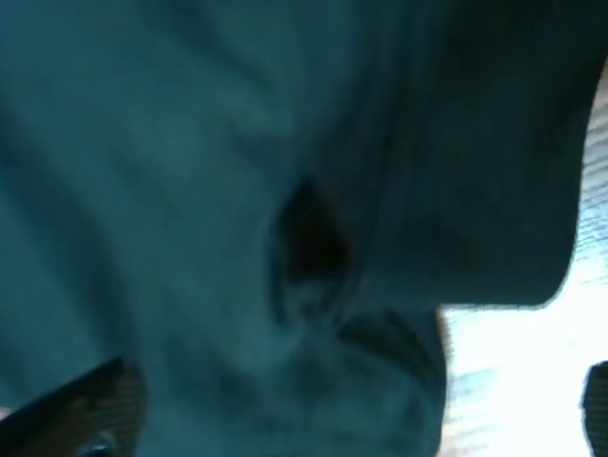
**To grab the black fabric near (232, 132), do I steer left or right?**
Left.

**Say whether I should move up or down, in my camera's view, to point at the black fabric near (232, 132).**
Up.

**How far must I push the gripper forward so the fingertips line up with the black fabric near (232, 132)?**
81 millimeters.

